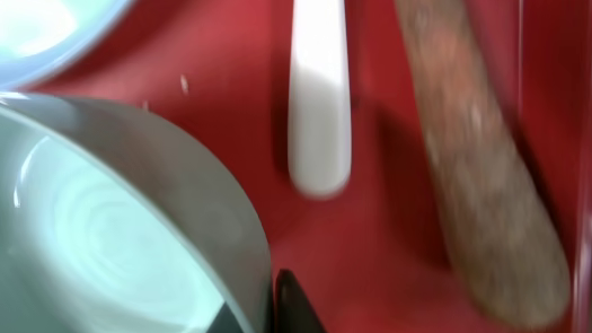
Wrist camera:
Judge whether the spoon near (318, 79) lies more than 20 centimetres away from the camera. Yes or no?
No
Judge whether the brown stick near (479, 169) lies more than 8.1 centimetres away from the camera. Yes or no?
Yes
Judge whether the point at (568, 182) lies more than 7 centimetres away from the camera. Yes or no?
Yes
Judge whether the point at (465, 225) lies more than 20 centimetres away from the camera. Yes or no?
No
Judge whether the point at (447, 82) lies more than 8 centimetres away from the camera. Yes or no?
Yes
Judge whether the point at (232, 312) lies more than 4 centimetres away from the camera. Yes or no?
Yes
